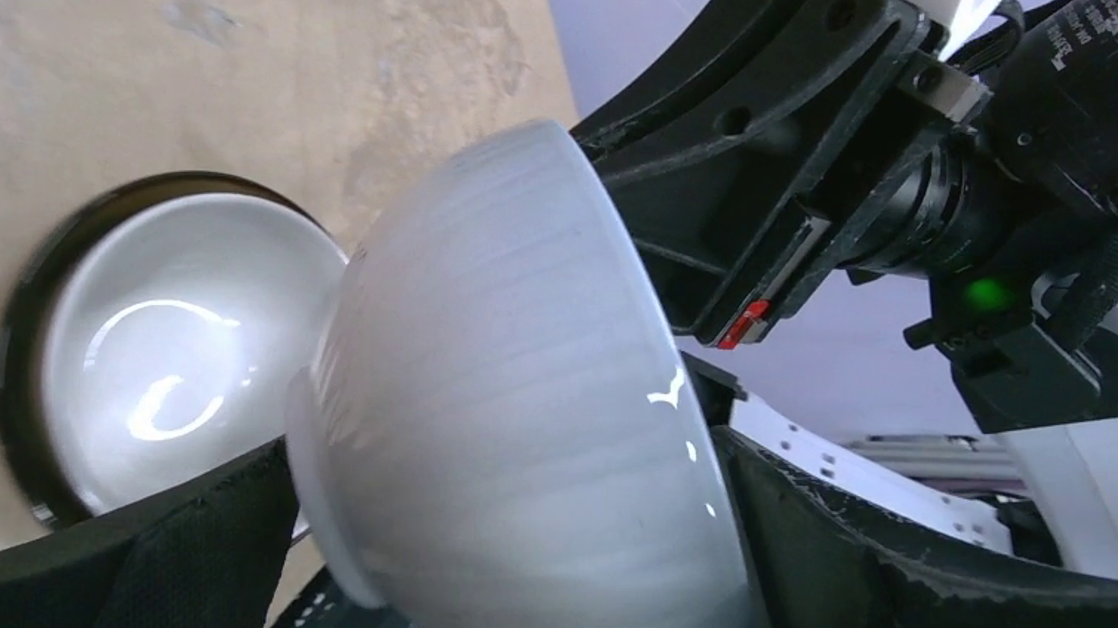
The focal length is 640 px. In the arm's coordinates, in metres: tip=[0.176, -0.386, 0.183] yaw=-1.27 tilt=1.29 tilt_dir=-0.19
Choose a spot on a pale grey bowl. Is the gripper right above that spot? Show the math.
Pale grey bowl: at (513, 493)
Going straight down, the gripper lands at: (144, 441)
Error right in the picture ≈ -0.045 m (measured in the arm's xy plane; from this camera angle, the point appears right of the landing spot)
Error up in the picture ≈ -0.008 m
Picture right, in the arm's axes = (cos(yaw), sin(yaw)) = (cos(-1.27), sin(-1.27)) = (0.296, -0.955)
Picture up, in the arm's axes = (-sin(yaw), cos(yaw)) = (0.955, 0.296)
Move = error right × picture right + error up × picture up = -0.045 × (0.296, -0.955) + (-0.008) × (0.955, 0.296) = (-0.021, 0.041) m
Goal = tip + move = (0.176, -0.386) + (-0.021, 0.041) = (0.155, -0.345) m
Distance to move = √((-0.021)² + 0.041²) = 0.046 m
Lined up (within 0.02 m)? 0.046 ≥ 0.02, so no
